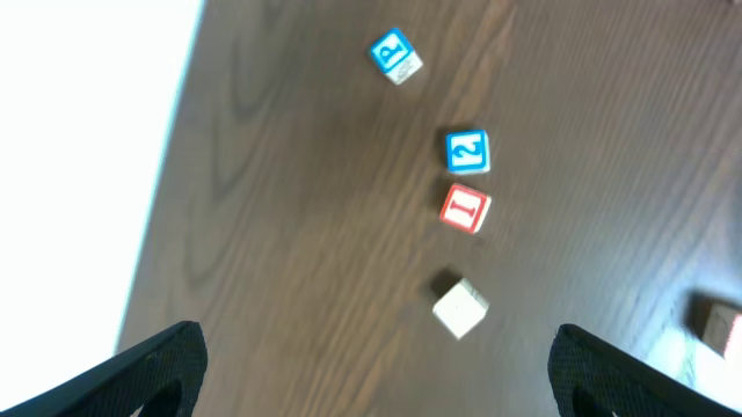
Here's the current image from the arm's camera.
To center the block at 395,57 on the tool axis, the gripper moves 2 centimeters to the right and 5 centimeters up.
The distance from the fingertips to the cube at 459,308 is 21 centimeters.
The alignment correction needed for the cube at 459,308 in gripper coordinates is 7 centimeters to the right and 13 centimeters down.
